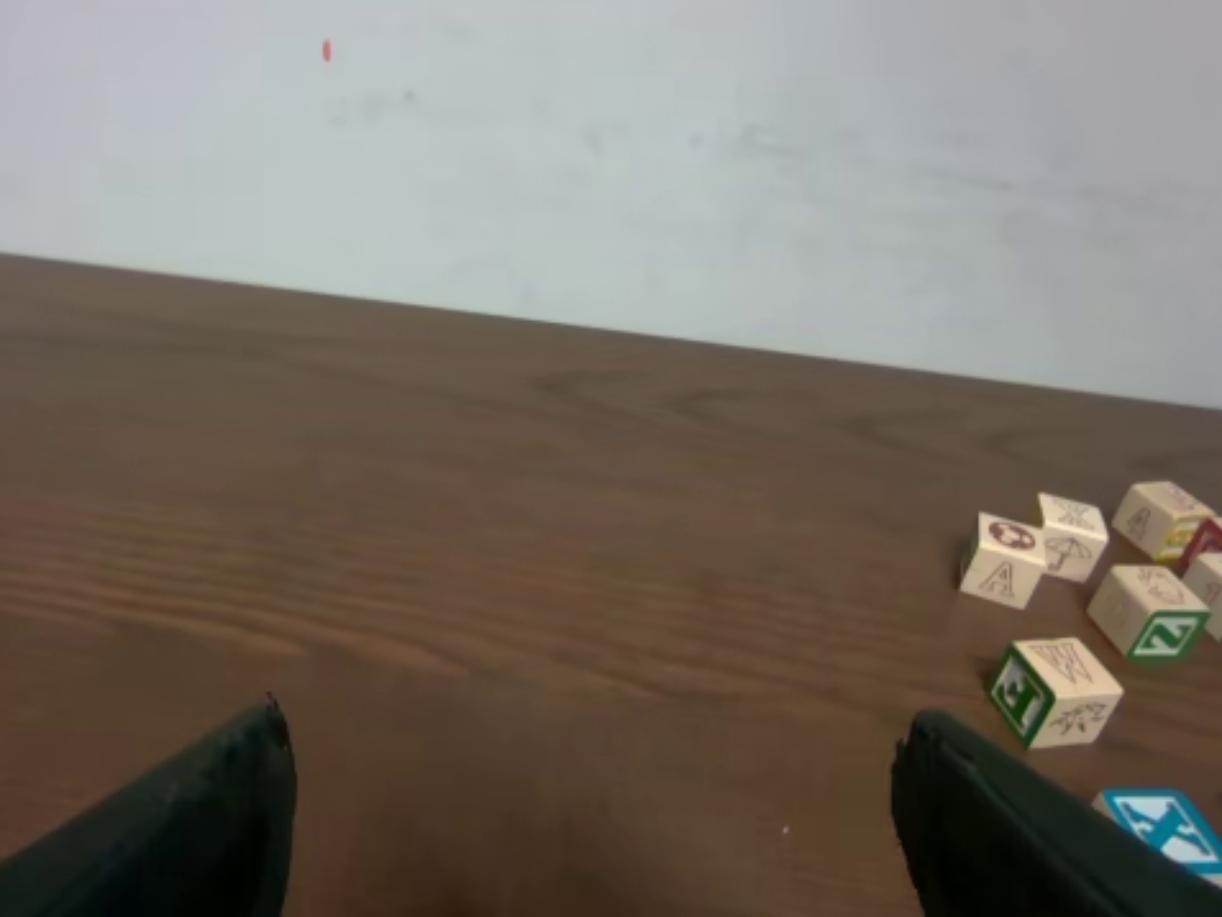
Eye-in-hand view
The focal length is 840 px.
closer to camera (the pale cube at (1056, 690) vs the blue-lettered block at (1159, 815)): The blue-lettered block
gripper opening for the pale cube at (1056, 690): 4.7 cm
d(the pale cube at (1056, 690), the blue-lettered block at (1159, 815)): 5.2 cm
